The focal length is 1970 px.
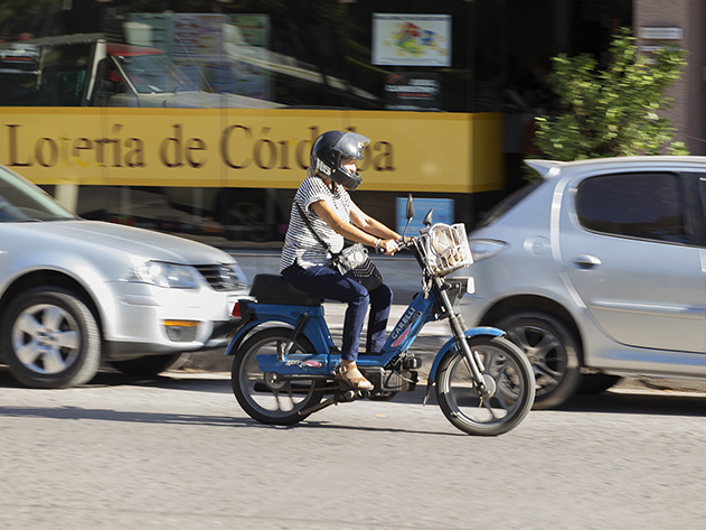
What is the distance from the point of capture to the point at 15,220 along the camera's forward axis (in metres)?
14.0

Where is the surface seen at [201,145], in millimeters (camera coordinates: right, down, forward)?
(-1739, -1378, 22656)

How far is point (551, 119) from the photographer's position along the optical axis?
18235 mm

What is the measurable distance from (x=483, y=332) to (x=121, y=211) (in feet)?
42.3

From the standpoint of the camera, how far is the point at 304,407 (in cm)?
1158

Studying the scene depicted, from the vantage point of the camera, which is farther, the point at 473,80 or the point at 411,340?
the point at 473,80

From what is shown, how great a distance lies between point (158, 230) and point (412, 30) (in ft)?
12.5

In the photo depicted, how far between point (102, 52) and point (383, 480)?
14.5 m

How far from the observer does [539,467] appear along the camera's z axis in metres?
9.70

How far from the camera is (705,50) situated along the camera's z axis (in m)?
21.3

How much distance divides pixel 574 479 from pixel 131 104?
46.8 ft

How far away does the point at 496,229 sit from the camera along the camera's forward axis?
12.7m

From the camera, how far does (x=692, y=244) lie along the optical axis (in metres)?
12.0

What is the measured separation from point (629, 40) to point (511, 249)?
6.25 meters

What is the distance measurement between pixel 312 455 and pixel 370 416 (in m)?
2.10

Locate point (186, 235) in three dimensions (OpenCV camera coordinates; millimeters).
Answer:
(-1967, -343, 23221)

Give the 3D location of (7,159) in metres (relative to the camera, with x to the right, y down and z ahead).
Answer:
(-4.06, -1.24, 23.13)

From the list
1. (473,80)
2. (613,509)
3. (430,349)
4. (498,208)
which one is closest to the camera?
(613,509)

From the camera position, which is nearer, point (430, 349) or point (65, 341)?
point (65, 341)

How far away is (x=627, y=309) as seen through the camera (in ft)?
39.6

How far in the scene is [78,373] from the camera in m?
13.3

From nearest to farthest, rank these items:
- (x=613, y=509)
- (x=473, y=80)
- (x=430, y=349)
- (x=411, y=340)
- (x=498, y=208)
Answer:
(x=613, y=509)
(x=411, y=340)
(x=498, y=208)
(x=430, y=349)
(x=473, y=80)

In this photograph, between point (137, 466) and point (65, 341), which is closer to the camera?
point (137, 466)
